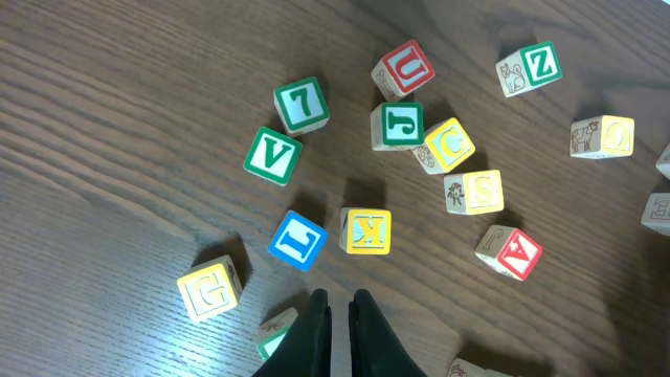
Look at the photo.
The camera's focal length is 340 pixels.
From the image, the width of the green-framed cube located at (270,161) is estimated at 0.029 m.
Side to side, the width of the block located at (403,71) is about 0.039 m.
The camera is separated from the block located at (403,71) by 0.237 m.
